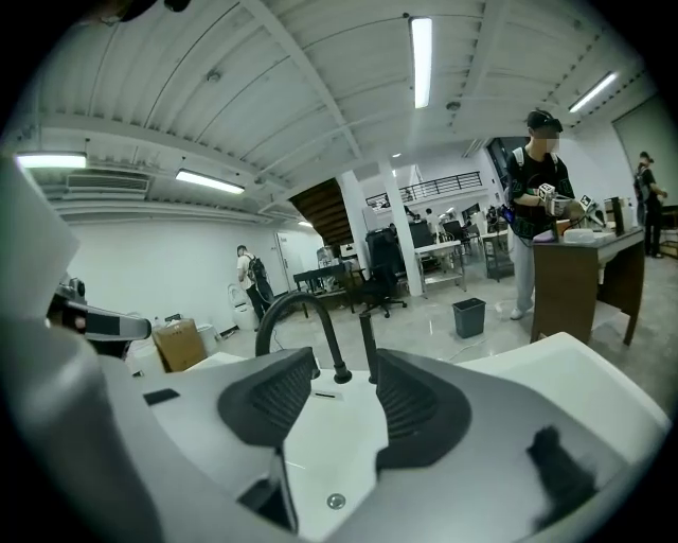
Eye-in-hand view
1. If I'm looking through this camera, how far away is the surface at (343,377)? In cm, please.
40 centimetres
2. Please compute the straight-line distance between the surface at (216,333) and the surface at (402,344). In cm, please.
331 centimetres
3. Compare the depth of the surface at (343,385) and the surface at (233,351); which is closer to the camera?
the surface at (343,385)
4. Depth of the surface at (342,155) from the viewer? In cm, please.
272 centimetres
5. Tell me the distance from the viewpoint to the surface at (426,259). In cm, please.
284 centimetres
